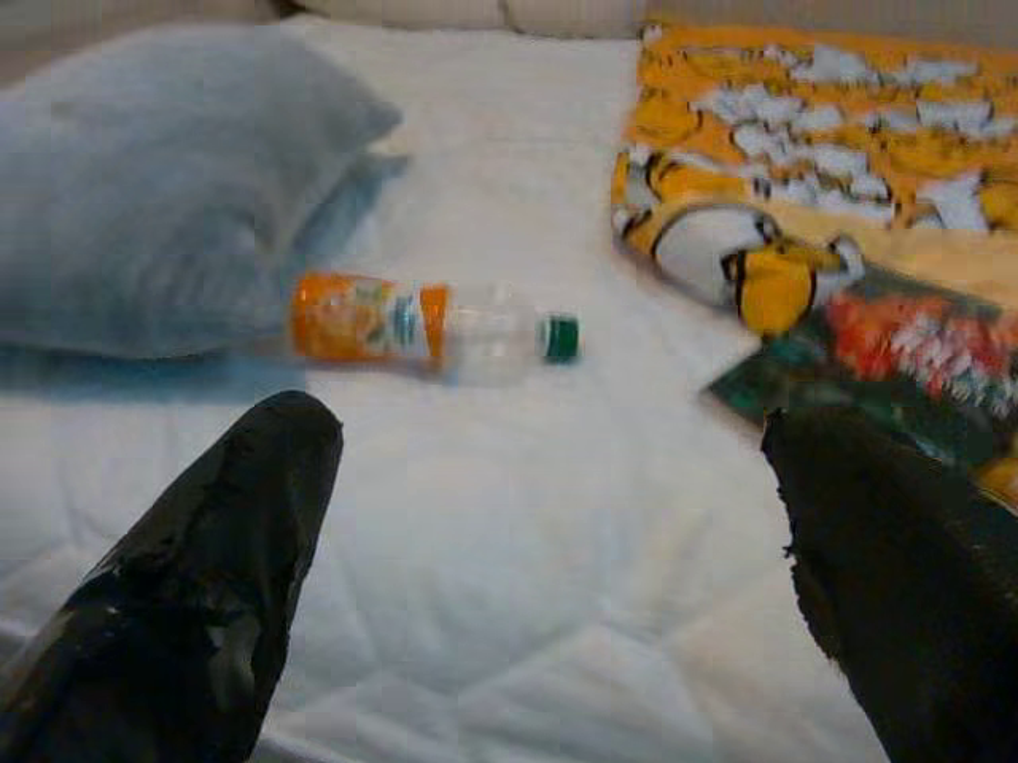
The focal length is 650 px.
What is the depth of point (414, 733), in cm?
31.8
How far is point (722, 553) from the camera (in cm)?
33.1
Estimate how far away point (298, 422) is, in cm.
9.1
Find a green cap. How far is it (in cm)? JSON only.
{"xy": [563, 326], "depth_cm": 41.6}
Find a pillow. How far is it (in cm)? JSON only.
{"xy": [170, 154], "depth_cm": 36.6}
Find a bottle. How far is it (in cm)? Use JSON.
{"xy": [479, 334], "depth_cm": 40.4}
